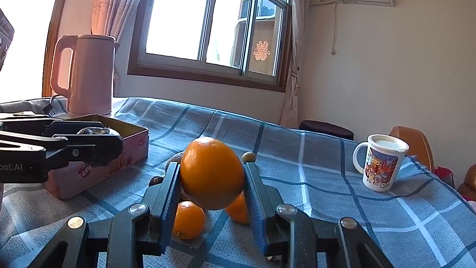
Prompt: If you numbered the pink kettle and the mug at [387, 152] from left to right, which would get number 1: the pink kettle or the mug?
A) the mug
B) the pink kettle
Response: B

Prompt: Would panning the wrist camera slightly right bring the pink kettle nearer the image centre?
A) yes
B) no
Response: B

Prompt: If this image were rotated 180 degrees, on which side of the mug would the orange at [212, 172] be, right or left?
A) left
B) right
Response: B

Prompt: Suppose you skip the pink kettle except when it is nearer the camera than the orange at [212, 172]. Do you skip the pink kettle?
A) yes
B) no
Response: A

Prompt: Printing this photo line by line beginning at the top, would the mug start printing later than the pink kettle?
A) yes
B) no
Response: A

